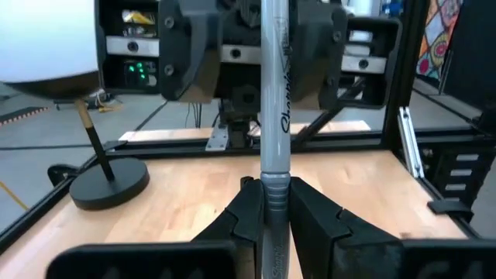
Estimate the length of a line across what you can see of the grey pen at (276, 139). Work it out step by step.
Physical size: about 1.2 cm
Edges: (260, 139), (290, 139)
Apparent size = 290 - 260 = 30 px
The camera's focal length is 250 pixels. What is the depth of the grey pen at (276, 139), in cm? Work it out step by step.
Distance from the camera = focal length * physical size / apparent size = 250 * 1.2 / 30 = 10.0 cm
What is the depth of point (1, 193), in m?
2.11
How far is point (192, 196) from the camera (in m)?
0.50
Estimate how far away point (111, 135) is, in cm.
303.3
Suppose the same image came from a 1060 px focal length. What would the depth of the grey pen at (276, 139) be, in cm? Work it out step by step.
Distance from the camera = focal length * physical size / apparent size = 1060 * 1.2 / 30 = 42.4 cm
